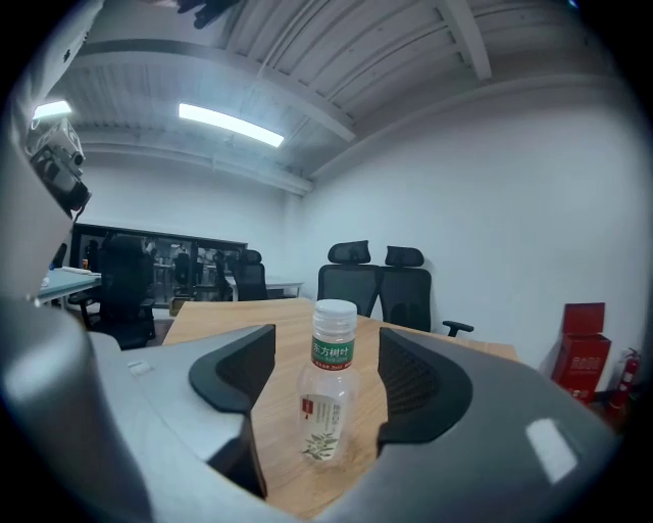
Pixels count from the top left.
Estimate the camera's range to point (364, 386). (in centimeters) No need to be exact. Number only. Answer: 22
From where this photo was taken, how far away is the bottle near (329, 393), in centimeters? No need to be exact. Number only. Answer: 9
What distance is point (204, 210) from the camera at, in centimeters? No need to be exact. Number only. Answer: 193
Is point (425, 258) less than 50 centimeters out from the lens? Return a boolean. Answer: False
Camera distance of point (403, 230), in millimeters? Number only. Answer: 1135
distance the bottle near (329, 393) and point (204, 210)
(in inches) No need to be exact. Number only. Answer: 109
